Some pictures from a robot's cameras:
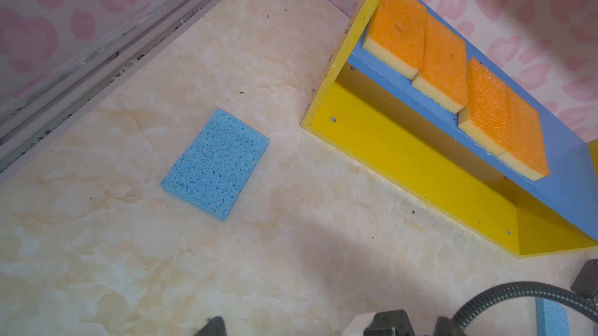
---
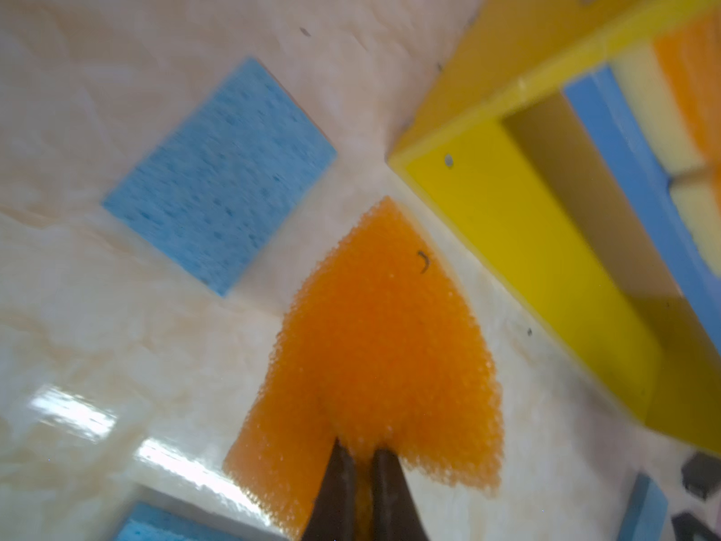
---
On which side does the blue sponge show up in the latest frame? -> left
